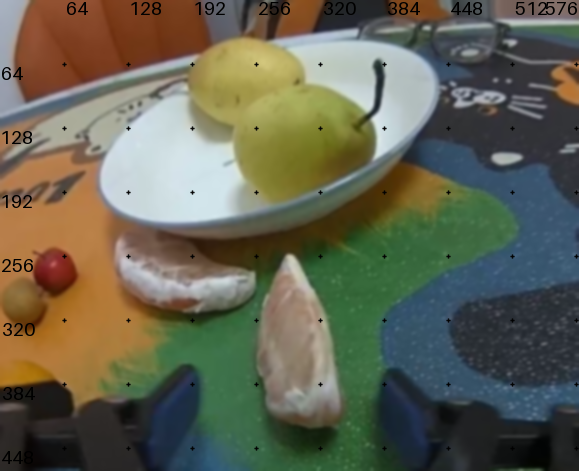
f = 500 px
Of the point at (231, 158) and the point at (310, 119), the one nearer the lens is the point at (310, 119).
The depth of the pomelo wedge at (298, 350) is 15.3 centimeters.
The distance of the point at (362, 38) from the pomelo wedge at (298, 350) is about 34.6 centimeters.
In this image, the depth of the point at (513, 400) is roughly 15.4 centimeters.
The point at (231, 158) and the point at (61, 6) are 101.7 centimeters apart.
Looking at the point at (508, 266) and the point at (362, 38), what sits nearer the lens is the point at (508, 266).
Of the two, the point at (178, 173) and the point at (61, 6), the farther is the point at (61, 6).
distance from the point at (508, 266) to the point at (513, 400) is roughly 6.5 centimeters
